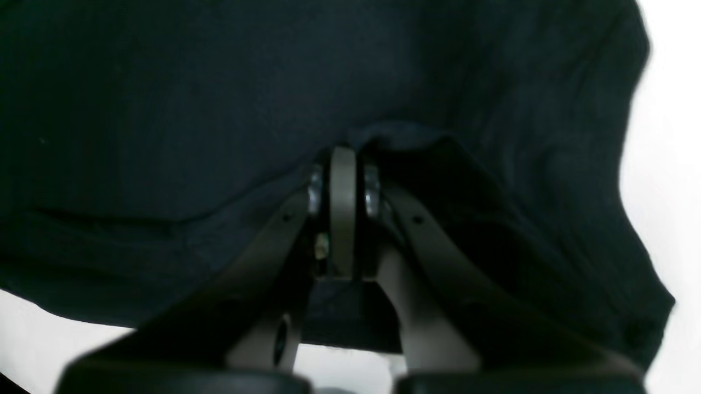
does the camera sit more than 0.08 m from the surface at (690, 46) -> Yes
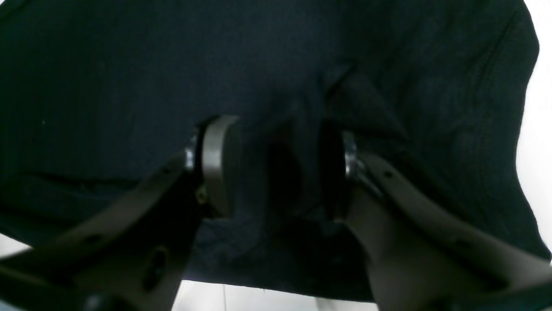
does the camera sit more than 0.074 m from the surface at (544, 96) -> Yes
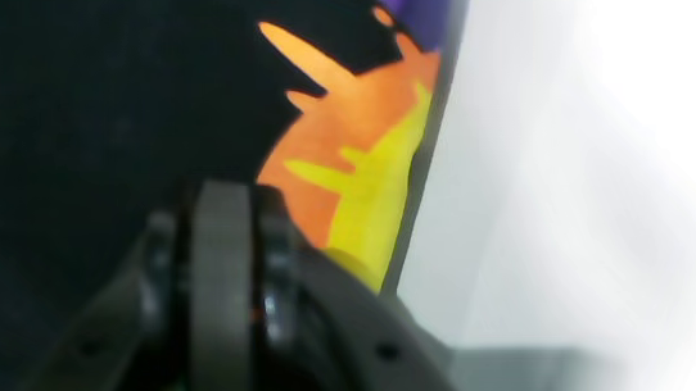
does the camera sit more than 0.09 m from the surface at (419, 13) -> Yes
